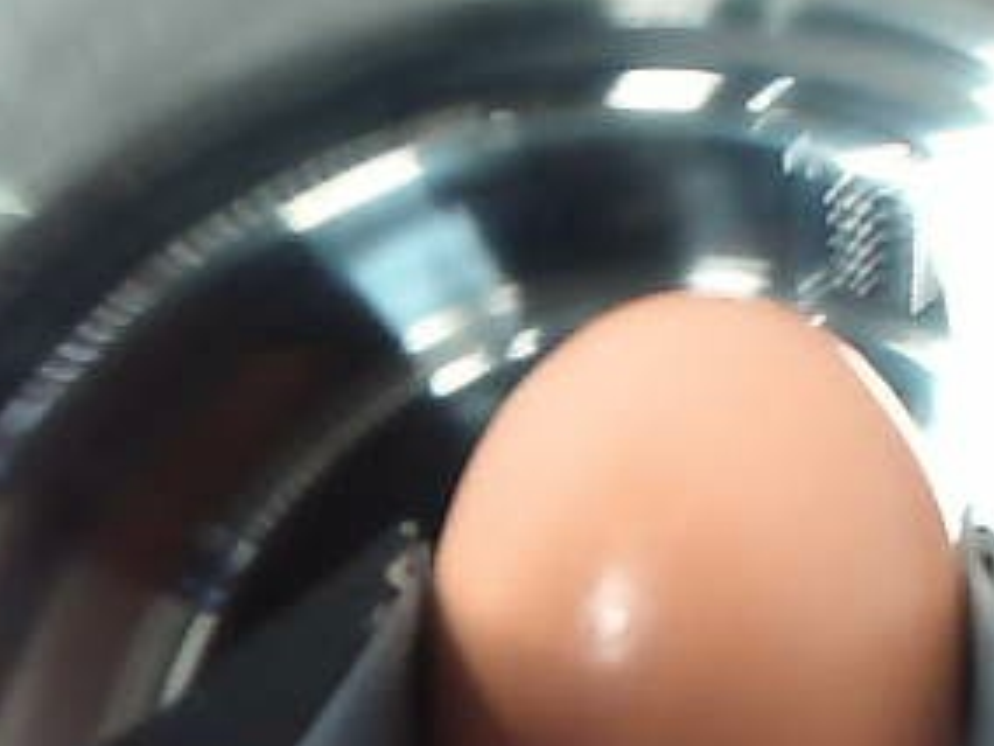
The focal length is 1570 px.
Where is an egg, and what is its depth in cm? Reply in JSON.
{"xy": [698, 688], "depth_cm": 10.3}
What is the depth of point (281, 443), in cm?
26.3
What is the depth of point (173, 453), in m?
0.25
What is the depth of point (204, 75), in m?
0.40
